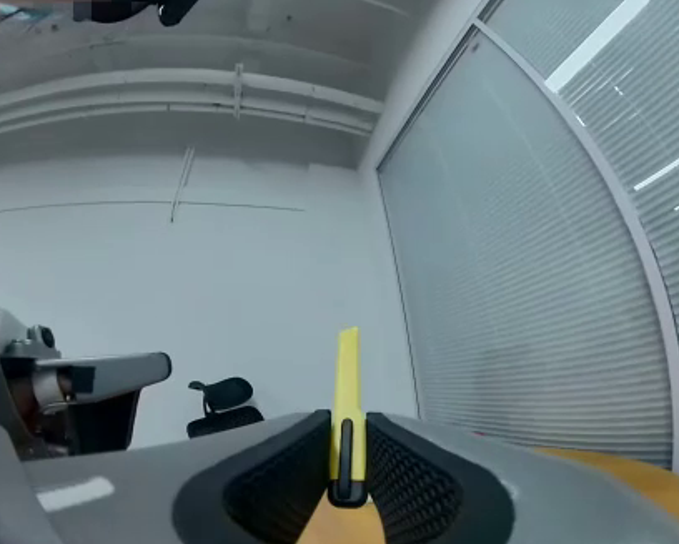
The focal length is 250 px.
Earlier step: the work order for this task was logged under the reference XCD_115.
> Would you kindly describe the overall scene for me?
A gripper with black textured fingers is holding a narrow yellow object with a black part on it. Behind it is a plain white wall with pipes near the ceiling, and a black office chair is partly visible. On the right are large glass panels with blinds.
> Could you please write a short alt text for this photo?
A gripper with black fingertips holds a slim yellow tool in a white-walled room.
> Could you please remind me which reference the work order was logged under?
XCD_115
> How distant is the point at (217, 421) from the knife at (345, 383)?
105.6 cm.
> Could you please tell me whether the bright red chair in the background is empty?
The chair is black, not red, and it looks empty.
> Work out whether the point at (413, 167) or the knife at (345, 383) is the more distant one.
The point at (413, 167).
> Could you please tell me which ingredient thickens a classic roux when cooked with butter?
Flour
> How far from the camera would you say the point at (568, 401) is?
48.4 cm.
